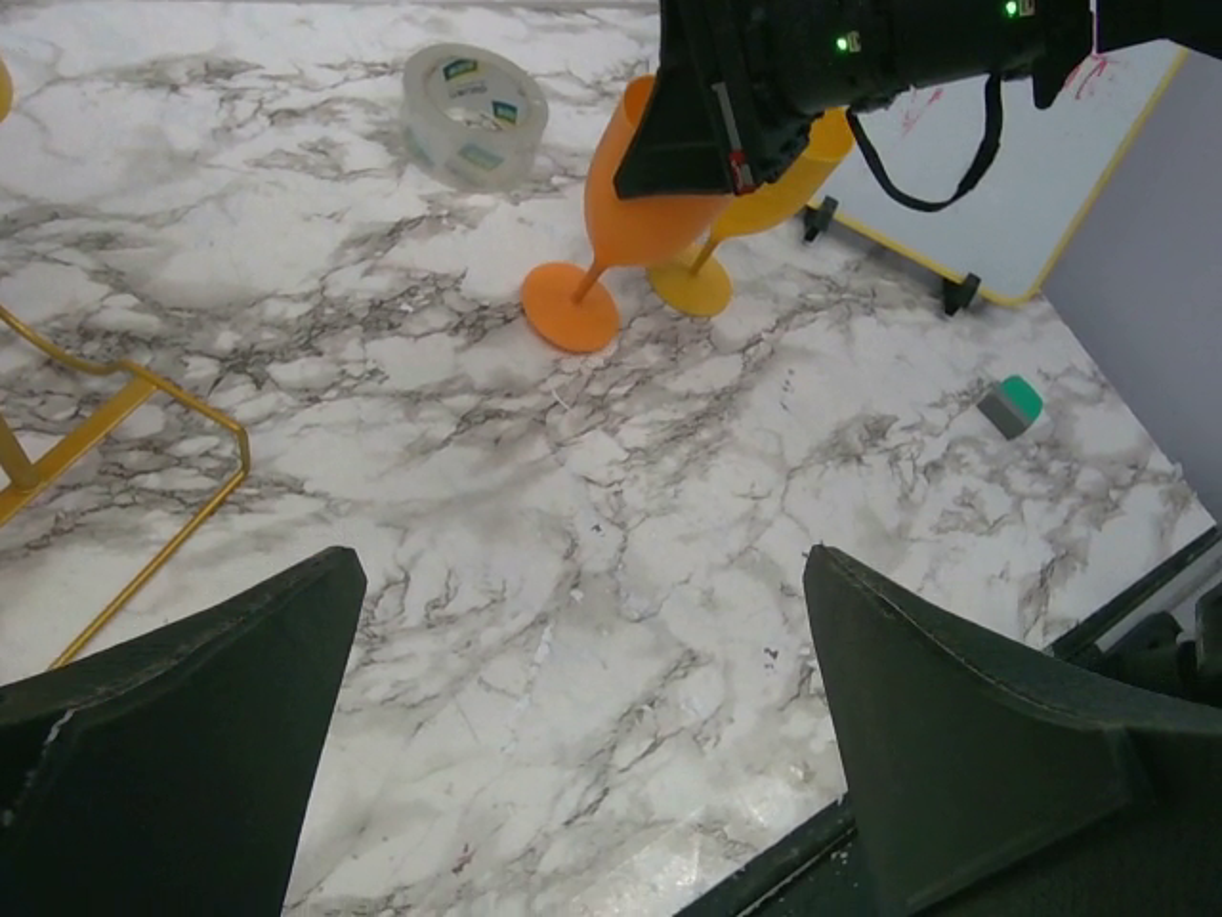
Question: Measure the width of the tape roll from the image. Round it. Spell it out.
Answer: ten centimetres

